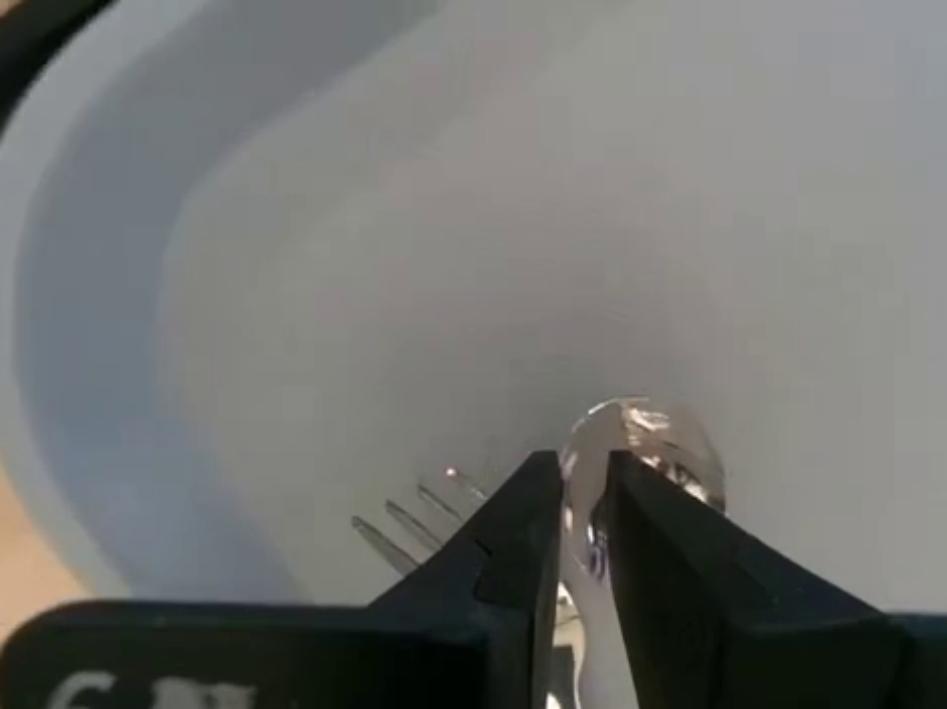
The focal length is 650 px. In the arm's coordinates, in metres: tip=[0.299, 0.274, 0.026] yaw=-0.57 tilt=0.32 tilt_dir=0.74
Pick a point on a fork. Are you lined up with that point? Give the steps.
Fork: at (442, 514)
Where the gripper would land: (547, 450)
Gap right in the image ≈ -0.022 m
Gap up in the image ≈ -0.014 m
Image right, in the arm's axes = (cos(yaw), sin(yaw)) = (cos(-0.57), sin(-0.57)) = (0.842, -0.540)
Image up, in the arm's axes = (-sin(yaw), cos(yaw)) = (0.540, 0.842)
Move = gap right × image right + gap up × image up = -0.022 × (0.842, -0.540) + (-0.014) × (0.540, 0.842) = (-0.026, 0.000) m
Target = tip + move = (0.299, 0.274) + (-0.026, 0.000) = (0.273, 0.274) m
Distance to move = √((-0.026)² + 0.000²) = 0.026 m
Lined up (within 0.02 m)? 0.026 ≥ 0.02, so no
